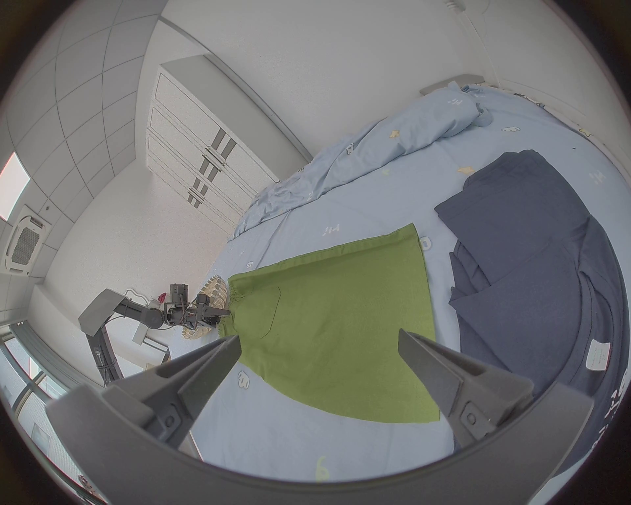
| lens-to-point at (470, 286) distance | 15.6 cm |
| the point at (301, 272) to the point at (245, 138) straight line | 132.3 cm |
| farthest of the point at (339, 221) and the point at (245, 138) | the point at (245, 138) |
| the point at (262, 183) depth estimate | 142.0 cm |
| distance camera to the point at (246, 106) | 115.8 cm |
